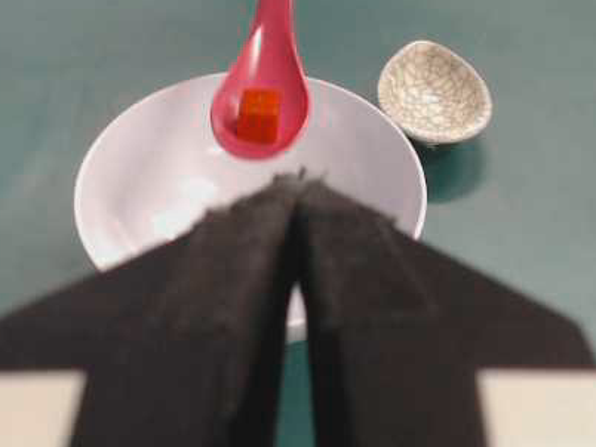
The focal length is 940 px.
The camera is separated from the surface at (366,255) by 3.2 inches.
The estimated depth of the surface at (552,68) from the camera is 21.8 inches.
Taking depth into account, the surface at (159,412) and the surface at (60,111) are 19.1 inches apart.
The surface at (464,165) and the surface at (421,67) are 2.5 inches apart.
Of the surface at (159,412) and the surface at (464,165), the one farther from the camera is the surface at (464,165).
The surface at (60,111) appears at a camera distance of 20.5 inches.
